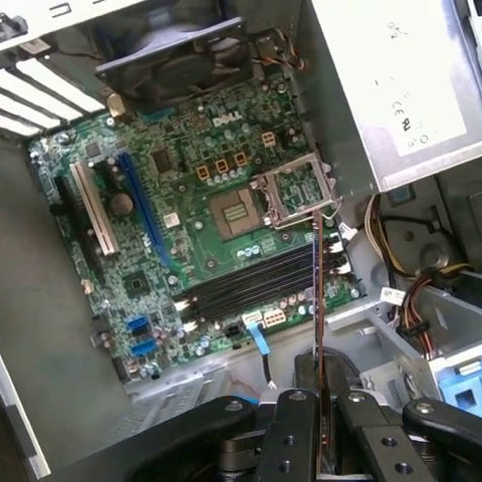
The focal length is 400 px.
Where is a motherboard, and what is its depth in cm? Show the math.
Location: (182, 205)
Opposite edges: (74, 265), (328, 177)
Span in the image = √((328 - 74)² + (265 - 177)²) = 269 px
Real span ≈ 24.9 cm
Depth = focal length × real span / span in the image = 400 × 24.9 / 269 = 37.0 cm
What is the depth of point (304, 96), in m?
0.362
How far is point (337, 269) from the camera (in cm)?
36.6
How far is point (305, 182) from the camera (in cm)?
37.3
